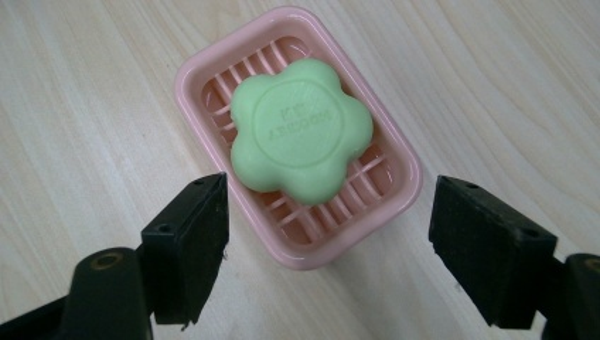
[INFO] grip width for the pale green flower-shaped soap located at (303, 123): 6 cm.
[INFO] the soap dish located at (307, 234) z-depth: 16 cm.
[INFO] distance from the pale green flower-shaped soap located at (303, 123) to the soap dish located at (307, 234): 6 cm.
